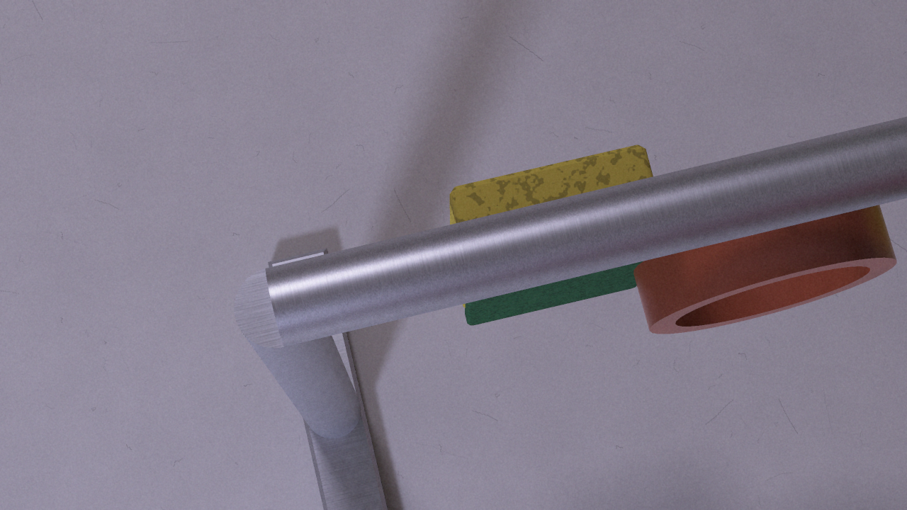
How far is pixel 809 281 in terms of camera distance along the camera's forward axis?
720mm

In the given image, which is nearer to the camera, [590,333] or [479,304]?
[479,304]

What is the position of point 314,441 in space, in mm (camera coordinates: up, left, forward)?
(-91, 68, 877)

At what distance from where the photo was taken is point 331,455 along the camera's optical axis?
0.88 meters

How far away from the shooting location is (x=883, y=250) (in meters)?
0.66

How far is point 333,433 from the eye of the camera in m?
0.85

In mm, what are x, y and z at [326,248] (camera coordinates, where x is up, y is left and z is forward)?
(3, 63, 899)

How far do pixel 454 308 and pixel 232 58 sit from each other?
17.3 centimetres

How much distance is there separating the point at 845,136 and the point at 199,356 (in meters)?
0.40

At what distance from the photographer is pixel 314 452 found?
2.875 ft

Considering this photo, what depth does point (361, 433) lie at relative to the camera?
0.88 meters

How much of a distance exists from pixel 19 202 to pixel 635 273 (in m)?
0.37

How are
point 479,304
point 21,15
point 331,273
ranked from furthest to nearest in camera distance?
point 21,15
point 479,304
point 331,273

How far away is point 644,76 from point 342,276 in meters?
0.38

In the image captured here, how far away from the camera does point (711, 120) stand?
36.32 inches

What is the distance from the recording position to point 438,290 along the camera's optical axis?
0.59m

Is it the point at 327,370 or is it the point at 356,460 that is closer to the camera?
the point at 327,370

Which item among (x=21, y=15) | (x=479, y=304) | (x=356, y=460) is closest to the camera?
(x=479, y=304)

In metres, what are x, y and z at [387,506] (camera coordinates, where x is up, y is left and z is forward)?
(-0.122, 0.032, 0.879)

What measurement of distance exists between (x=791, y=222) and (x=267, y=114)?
15.21 inches

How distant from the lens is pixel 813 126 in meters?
0.92

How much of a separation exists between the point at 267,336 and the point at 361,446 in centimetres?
28.6

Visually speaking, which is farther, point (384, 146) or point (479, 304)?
point (384, 146)
